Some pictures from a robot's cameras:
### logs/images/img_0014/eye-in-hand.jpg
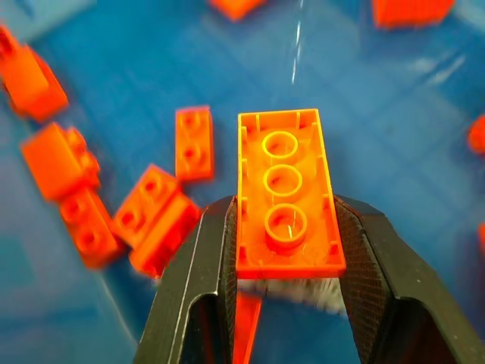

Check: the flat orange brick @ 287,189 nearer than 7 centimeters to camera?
no
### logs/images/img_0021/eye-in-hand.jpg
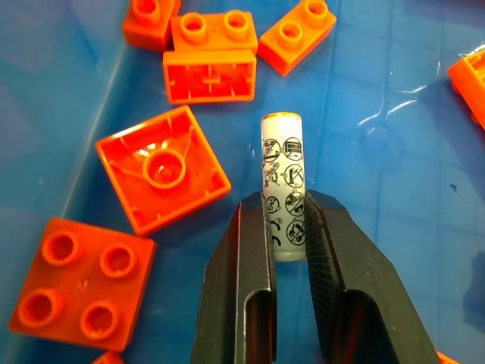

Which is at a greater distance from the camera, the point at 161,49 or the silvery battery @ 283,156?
the point at 161,49
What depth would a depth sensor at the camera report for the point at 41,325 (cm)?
8.1 centimeters
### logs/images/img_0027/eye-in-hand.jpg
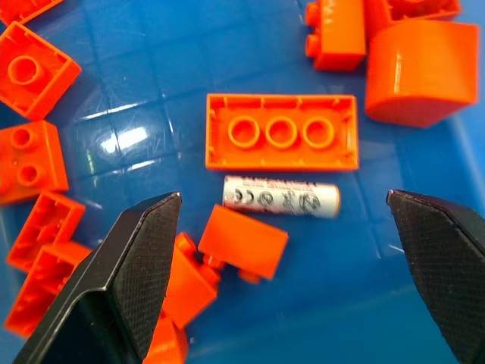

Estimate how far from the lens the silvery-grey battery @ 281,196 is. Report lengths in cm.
12.1 centimeters
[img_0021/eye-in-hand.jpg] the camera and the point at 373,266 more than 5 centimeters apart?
yes
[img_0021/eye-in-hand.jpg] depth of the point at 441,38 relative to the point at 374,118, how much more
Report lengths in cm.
2.2 centimeters
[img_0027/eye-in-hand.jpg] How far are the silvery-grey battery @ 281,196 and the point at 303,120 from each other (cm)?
3.4 centimeters
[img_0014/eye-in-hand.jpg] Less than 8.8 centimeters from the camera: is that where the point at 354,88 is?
no
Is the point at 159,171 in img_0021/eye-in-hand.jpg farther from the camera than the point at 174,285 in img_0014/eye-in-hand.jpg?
yes
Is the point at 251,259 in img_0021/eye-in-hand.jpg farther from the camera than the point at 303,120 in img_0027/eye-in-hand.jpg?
no
